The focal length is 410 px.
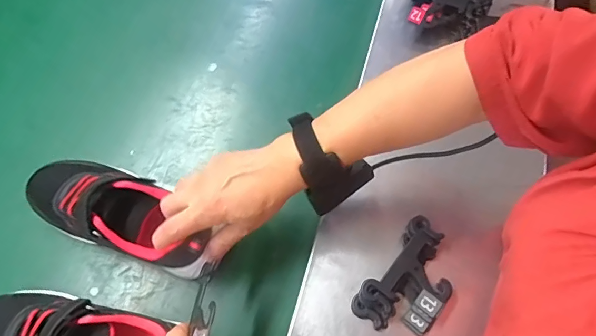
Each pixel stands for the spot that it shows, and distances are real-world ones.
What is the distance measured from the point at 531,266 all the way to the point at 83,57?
1.896 feet

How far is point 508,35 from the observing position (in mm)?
287

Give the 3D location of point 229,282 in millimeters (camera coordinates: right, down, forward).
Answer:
(-75, 127, 456)

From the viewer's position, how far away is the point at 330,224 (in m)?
0.47

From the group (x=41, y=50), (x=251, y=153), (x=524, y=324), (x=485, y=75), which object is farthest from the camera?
(x=41, y=50)

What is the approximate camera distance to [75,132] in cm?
52.7

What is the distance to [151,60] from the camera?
0.57 metres

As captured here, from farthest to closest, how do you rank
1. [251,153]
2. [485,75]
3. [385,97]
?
[251,153] → [385,97] → [485,75]

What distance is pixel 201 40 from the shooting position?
23.20 inches

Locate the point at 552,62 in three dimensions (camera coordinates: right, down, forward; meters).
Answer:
(0.169, -0.070, 0.258)

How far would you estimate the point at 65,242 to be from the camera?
0.47 meters

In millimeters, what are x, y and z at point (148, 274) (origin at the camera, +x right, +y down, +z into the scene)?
(-159, 114, 453)

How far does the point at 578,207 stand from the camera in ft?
0.76

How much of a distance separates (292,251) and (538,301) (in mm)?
267

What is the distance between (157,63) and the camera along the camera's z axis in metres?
0.57

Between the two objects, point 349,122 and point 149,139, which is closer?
point 349,122

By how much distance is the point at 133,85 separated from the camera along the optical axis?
554mm

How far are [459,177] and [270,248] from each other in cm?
30.2

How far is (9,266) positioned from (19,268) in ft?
0.04

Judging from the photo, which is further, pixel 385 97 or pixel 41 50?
pixel 41 50

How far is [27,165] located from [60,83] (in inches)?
4.54

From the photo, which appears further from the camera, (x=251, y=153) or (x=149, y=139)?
(x=149, y=139)

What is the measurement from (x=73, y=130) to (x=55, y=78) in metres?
0.08
